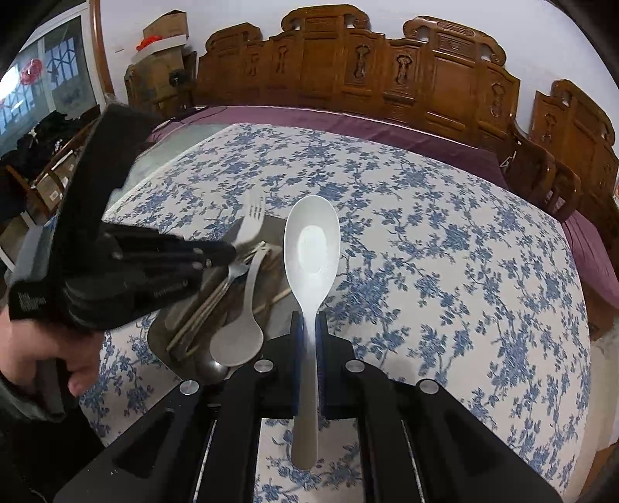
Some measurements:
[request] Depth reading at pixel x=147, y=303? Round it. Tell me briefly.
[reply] Close to 10cm.
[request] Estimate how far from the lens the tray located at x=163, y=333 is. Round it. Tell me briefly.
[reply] I'd estimate 22cm.
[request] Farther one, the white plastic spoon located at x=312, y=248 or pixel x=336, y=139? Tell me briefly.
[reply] Pixel x=336, y=139 is further away.
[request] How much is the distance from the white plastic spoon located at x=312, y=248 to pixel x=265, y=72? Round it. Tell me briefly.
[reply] It comes to 154cm.
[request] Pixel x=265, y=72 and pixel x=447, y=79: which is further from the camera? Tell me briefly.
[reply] Pixel x=265, y=72 lies farther out.
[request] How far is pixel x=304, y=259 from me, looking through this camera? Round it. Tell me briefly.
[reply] About 15cm.
